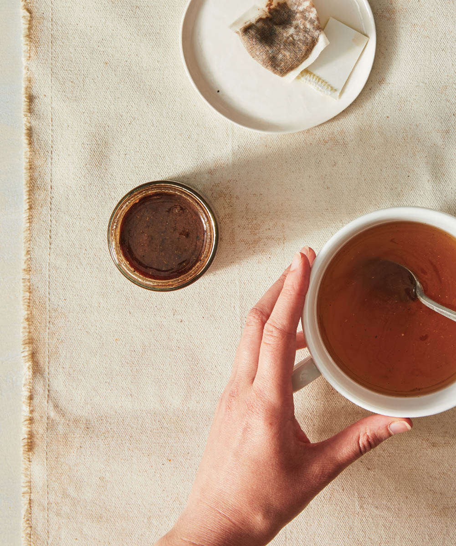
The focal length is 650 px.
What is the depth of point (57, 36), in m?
0.386
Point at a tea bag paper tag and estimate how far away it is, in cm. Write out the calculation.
Position in the image: (335, 59)
Edge pixels: (319, 90), (351, 29)
Span in the image = √((351 - 319)² + (90 - 29)²) = 69 px
Physical span ≈ 3.9 cm
Distance = focal length · physical span / span in the image = 650 · 3.9 / 69 = 36.7 cm
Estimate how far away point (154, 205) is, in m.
0.379
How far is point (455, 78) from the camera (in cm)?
37.4
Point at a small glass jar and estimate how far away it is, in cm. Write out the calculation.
Position in the image: (162, 235)
Edge pixels: (120, 199), (204, 272)
Span in the image = √((204 - 120)² + (272 - 199)²) = 111 px
Physical span ≈ 6.4 cm
Distance = focal length · physical span / span in the image = 650 · 6.4 / 111 = 37.5 cm
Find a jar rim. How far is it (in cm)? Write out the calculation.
Position in the image: (135, 199)
Edge pixels: (112, 213), (214, 256)
Span in the image = √((214 - 112)² + (256 - 213)²) = 111 px
Physical span ≈ 6.4 cm
Distance = focal length · physical span / span in the image = 650 · 6.4 / 111 = 37.5 cm
